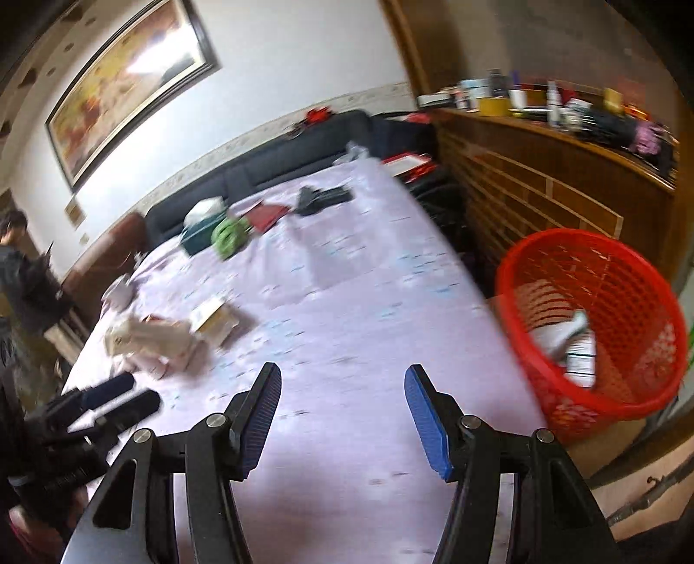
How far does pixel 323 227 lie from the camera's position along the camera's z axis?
44.1 cm

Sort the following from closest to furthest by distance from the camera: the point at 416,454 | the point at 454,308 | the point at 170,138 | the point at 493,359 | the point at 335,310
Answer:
the point at 416,454 → the point at 493,359 → the point at 454,308 → the point at 335,310 → the point at 170,138

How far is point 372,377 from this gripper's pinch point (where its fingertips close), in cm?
8.8

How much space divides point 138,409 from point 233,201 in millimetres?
1640

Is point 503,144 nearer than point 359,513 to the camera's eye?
No

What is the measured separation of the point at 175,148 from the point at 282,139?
875 mm

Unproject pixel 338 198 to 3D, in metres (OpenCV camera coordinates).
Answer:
(-0.006, -0.197, 0.491)

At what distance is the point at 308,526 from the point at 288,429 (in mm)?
84

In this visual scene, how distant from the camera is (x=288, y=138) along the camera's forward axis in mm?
1363

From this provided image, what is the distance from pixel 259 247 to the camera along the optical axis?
1.539ft

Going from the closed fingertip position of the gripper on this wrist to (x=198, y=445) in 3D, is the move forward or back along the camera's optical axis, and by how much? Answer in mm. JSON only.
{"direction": "back", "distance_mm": 69}

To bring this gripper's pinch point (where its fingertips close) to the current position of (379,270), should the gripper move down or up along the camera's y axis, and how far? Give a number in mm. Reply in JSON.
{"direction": "up", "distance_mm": 70}

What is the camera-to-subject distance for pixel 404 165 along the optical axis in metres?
1.071

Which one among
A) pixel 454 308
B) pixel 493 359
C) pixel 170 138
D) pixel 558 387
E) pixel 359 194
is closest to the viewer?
pixel 558 387

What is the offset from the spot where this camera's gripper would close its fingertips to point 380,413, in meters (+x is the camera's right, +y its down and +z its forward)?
(0.027, 0.048, 0.055)

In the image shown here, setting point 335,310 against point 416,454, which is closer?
point 416,454

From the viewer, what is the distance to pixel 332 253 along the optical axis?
371mm

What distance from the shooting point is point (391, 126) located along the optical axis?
3.458 ft

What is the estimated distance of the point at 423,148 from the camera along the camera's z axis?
1146mm

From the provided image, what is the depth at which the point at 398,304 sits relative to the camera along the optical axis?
0.255m

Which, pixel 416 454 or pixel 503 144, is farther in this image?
pixel 503 144

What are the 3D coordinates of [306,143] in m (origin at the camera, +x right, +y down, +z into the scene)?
(-0.203, -0.903, 1.349)

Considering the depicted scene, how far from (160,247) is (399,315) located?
0.911 metres

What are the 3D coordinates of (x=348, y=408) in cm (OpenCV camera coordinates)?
(0.5, 8.5, 19.6)

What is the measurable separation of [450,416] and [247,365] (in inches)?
9.22

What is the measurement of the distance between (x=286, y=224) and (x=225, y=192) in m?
1.284

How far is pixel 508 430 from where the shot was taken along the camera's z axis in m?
0.138
